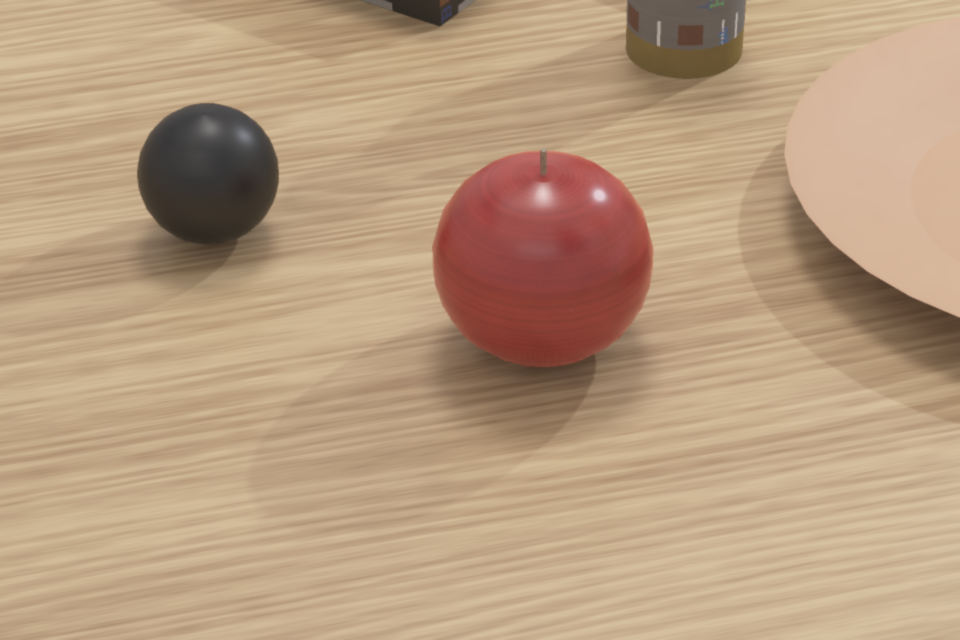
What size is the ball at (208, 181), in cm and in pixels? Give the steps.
Actual size ≈ 5.6 cm
Opposite edges: (208, 103), (208, 244)
Size in pixels = 244 - 103 = 141 px
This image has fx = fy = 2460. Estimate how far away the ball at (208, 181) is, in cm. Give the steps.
Depth = focal length · actual size / size in pixels = 2460 · 5.6 / 141 = 97.7 cm
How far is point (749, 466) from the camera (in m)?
0.884
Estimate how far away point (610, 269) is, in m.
0.889
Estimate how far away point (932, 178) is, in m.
1.025
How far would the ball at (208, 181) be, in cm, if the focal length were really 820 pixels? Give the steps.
Depth = focal length · actual size / size in pixels = 820 · 5.6 / 141 = 32.6 cm
